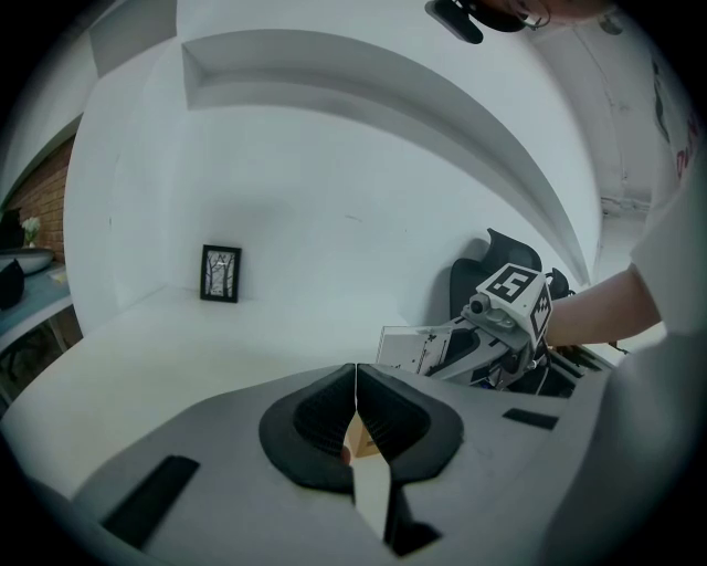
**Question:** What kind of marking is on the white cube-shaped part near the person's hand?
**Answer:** Black-and-white square marker patterns

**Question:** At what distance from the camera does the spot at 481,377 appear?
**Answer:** 146 mm

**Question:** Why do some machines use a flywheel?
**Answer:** A flywheel stores rotational energy and helps keep the machine's speed steady.

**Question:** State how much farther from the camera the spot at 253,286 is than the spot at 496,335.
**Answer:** 283 mm

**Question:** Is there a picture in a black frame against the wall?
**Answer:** Yes

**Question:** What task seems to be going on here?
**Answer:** Handling a flat white item with a gripper

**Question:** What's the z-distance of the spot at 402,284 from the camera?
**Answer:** 556 mm

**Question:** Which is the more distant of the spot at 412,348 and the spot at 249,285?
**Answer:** the spot at 249,285

